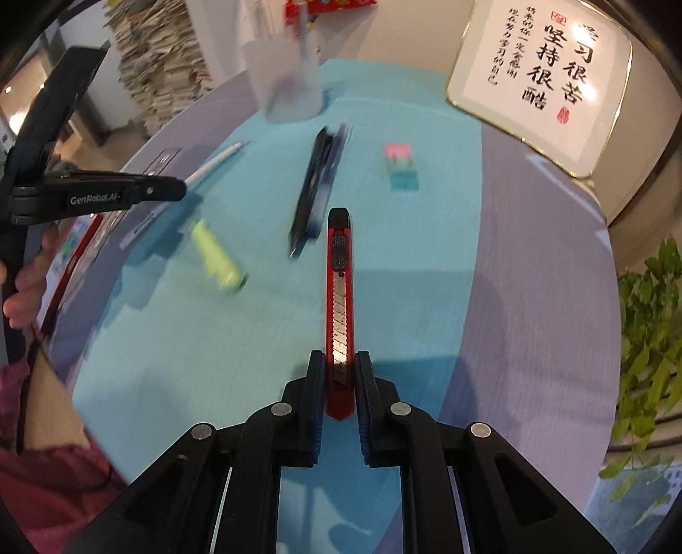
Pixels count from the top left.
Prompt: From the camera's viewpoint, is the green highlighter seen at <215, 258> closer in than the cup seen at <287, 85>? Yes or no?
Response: Yes

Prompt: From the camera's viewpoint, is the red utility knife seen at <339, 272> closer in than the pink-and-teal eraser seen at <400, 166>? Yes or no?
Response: Yes

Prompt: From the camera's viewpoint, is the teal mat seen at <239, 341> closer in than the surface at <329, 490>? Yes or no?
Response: No

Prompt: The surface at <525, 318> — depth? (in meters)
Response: 0.127

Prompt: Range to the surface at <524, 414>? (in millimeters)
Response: 104

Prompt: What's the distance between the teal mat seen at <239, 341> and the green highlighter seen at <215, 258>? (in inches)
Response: 2.2

